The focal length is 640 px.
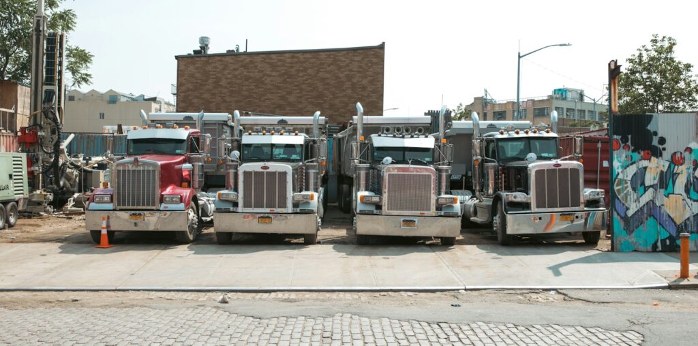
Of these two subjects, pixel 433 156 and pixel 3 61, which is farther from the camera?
pixel 3 61

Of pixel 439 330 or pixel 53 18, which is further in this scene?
pixel 53 18

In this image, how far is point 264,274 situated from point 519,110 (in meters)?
22.2

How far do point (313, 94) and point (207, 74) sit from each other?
20.1ft

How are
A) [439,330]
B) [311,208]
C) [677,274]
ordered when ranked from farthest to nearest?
[311,208] → [677,274] → [439,330]

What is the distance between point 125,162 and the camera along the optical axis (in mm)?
15086

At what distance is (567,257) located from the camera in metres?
13.3

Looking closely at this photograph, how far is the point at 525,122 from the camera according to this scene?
19406mm

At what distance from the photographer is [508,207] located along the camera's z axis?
1488cm

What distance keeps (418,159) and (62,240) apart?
934 cm

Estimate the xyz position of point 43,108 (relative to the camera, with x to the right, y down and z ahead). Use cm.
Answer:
(-1118, -236, 2350)

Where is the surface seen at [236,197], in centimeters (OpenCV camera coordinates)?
(-262, 57, 1498)

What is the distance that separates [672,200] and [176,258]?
419 inches

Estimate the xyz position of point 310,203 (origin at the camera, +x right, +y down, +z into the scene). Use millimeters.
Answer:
(-901, 726, 15000)

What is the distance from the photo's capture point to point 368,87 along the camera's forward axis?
34.7 meters

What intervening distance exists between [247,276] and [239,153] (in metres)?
5.72

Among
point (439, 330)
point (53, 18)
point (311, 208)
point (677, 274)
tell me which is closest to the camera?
point (439, 330)

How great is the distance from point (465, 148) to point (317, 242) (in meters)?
7.05

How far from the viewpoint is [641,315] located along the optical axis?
27.2 feet

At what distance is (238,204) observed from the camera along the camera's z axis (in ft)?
49.0

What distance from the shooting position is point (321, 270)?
1200 cm

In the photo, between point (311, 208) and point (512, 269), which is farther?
point (311, 208)

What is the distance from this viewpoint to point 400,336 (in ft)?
23.4
